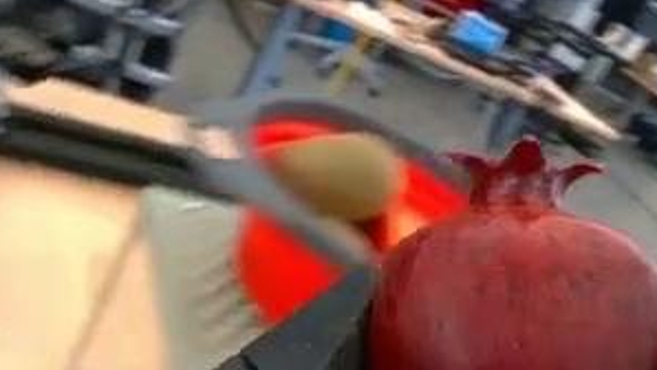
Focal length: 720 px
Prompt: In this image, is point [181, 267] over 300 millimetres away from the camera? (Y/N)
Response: Y

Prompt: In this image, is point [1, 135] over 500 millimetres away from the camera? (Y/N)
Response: Y

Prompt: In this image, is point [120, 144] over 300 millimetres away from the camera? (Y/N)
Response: Y

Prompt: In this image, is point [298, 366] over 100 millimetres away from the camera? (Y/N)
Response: N

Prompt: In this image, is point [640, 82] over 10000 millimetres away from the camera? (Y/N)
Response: N

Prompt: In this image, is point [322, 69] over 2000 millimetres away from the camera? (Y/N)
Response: Y

